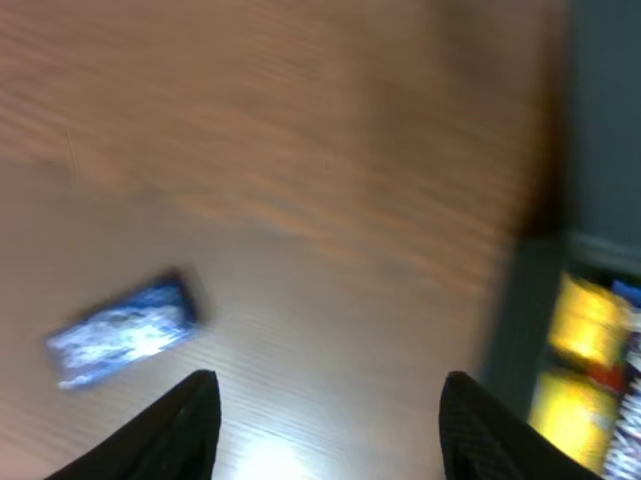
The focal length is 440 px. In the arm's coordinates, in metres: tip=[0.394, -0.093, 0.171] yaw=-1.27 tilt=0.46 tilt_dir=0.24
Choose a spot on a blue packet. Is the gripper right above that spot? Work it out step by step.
Blue packet: pixel (138, 327)
Spot straight below the gripper: (315, 294)
Error right in the picture ≈ -0.107 m
Error up in the picture ≈ -0.019 m
Picture right, in the arm's axes = (cos(yaw), sin(yaw)) = (cos(-1.27), sin(-1.27)) = (0.296, -0.955)
Picture up, in the arm's axes = (-sin(yaw), cos(yaw)) = (0.955, 0.296)
Move = error right × picture right + error up × picture up = -0.107 × (0.296, -0.955) + (-0.019) × (0.955, 0.296) = (-0.050, 0.097) m
Goal = tip + move = (0.394, -0.093) + (-0.050, 0.097) = (0.344, 0.004) m
Length of the move = √((-0.050)² + 0.097²) = 0.109 m
Lined up (within 0.02 m)? 0.109 ≥ 0.02, so no
